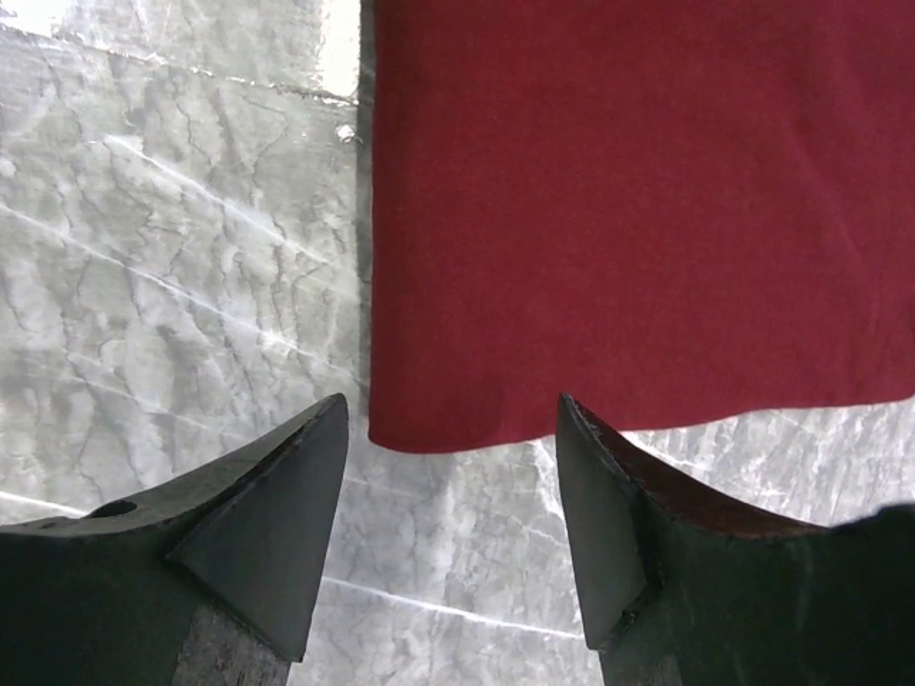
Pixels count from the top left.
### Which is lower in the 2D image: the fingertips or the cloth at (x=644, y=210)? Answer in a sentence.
The fingertips are lower in the 2D image.

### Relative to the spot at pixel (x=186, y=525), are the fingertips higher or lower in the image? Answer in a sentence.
In the image, the fingertips appear higher than the spot at pixel (x=186, y=525).

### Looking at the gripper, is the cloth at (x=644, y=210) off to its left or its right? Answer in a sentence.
The cloth at (x=644, y=210) lies to the gripper's right.

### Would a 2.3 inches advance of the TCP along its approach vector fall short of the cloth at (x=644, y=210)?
yes

